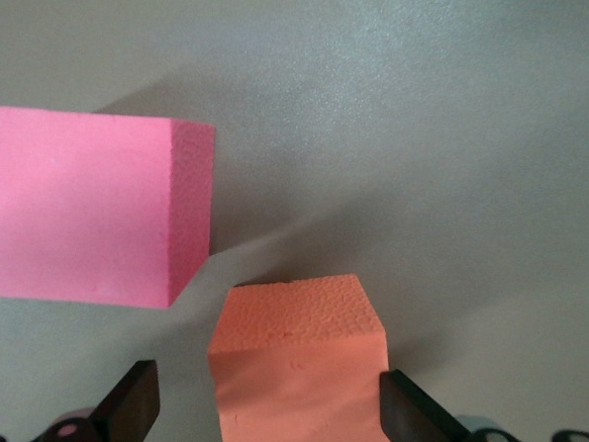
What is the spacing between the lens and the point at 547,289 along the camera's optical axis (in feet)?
0.60

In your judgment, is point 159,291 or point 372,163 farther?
point 372,163

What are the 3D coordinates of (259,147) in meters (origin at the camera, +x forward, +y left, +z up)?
(0.174, 0.016, 0.033)

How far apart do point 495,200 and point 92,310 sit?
19.7 cm

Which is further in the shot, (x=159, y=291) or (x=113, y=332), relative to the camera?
(x=113, y=332)

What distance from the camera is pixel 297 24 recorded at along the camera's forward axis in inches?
6.43

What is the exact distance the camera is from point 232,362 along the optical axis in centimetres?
12.9

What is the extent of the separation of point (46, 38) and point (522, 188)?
0.716ft

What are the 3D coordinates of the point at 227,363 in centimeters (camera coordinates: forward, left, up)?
(12.9, 2.2, -4.7)

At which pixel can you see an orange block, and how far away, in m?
(298, 361), 0.129 m

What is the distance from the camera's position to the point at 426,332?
0.19m

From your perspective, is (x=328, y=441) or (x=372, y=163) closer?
(x=328, y=441)

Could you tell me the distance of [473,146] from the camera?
171 mm

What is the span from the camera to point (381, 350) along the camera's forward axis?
0.13m

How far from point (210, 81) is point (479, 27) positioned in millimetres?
116

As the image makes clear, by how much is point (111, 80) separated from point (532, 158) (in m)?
0.19

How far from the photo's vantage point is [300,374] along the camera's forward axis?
0.13 metres

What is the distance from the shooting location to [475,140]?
0.558ft
